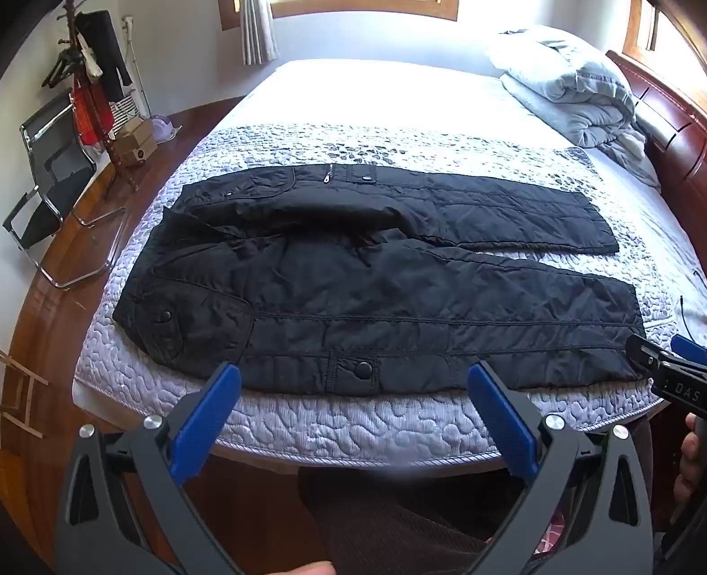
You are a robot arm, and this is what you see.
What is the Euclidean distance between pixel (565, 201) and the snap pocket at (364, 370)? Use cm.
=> around 57.9 cm
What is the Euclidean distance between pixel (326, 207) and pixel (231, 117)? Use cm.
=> around 72.8 cm
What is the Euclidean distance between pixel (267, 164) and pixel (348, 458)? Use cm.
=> around 57.1 cm
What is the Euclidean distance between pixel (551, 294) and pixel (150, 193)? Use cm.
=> around 204.1 cm
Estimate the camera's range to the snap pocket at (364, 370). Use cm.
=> around 27.7 cm
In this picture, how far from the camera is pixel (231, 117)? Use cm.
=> around 75.7 cm
